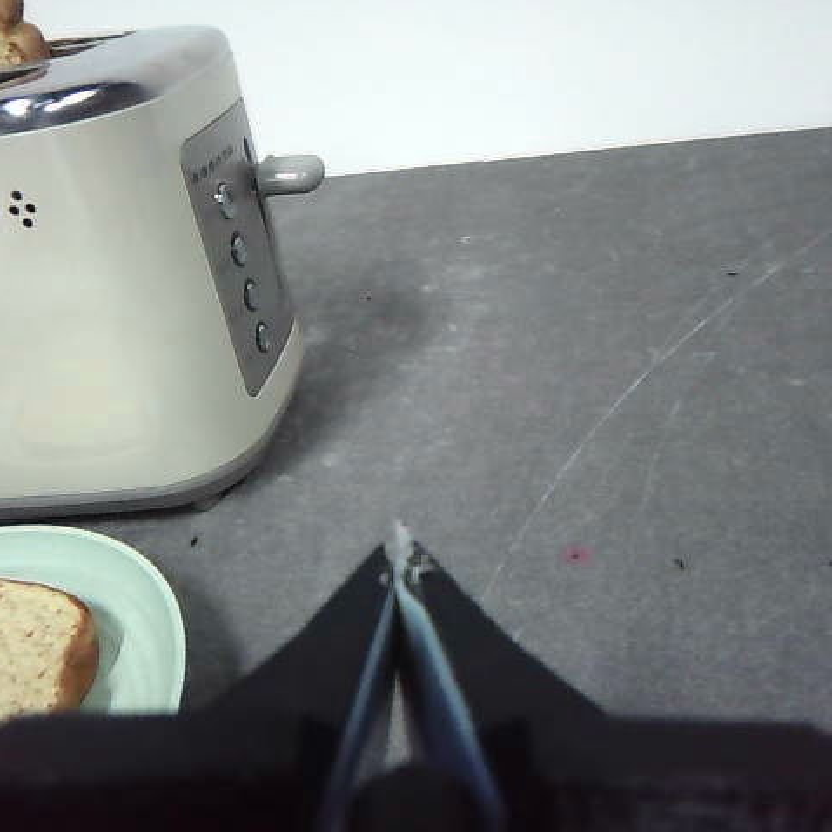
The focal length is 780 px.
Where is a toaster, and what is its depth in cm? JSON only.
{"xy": [67, 336], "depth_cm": 29.7}
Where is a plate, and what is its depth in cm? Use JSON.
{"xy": [126, 592], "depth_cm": 29.9}
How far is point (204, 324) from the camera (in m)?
0.32
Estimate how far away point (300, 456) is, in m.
0.38
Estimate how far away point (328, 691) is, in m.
0.08
